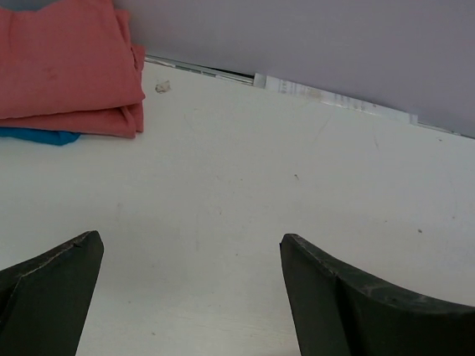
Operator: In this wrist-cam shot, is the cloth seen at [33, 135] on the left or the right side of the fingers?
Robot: Left.
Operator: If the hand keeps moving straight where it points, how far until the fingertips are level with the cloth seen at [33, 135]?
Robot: 0.29 m.
